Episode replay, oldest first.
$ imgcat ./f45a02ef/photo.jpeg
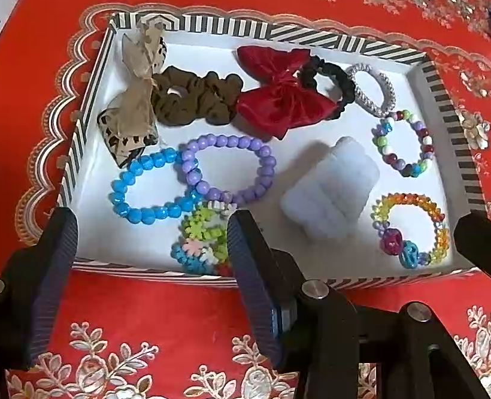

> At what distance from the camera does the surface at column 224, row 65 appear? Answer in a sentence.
The z-distance from the camera to the surface at column 224, row 65 is 32.2 centimetres.
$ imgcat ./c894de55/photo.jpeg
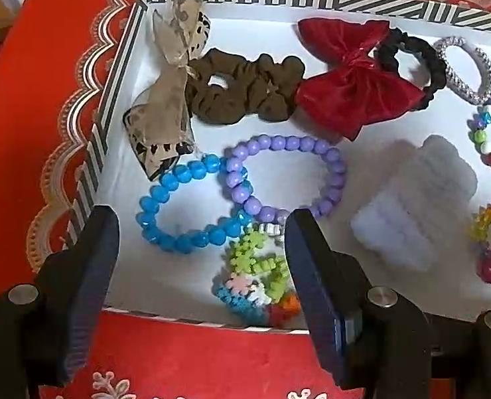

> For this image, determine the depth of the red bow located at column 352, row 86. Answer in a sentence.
Relative to the camera, the red bow located at column 352, row 86 sits at a depth of 24.8 centimetres.
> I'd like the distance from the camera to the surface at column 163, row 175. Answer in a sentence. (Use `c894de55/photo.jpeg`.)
The depth of the surface at column 163, row 175 is 23.8 centimetres.
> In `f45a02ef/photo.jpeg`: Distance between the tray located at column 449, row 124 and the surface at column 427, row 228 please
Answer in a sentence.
In the real scene, the tray located at column 449, row 124 and the surface at column 427, row 228 are separated by 10.5 centimetres, point to point.
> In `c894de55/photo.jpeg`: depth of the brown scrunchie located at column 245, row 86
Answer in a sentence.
Seen from the camera, the brown scrunchie located at column 245, row 86 lies at a depth of 25.0 centimetres.
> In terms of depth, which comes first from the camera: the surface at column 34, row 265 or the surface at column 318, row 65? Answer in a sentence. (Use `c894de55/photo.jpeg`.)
Depth-wise, of the surface at column 34, row 265 and the surface at column 318, row 65, the nearer is the surface at column 34, row 265.
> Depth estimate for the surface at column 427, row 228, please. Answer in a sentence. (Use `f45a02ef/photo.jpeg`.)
The surface at column 427, row 228 has a depth from the camera of 29.2 centimetres.
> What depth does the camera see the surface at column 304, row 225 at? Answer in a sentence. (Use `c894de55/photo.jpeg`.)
The distance from the camera to the surface at column 304, row 225 comes out to 11.2 centimetres.
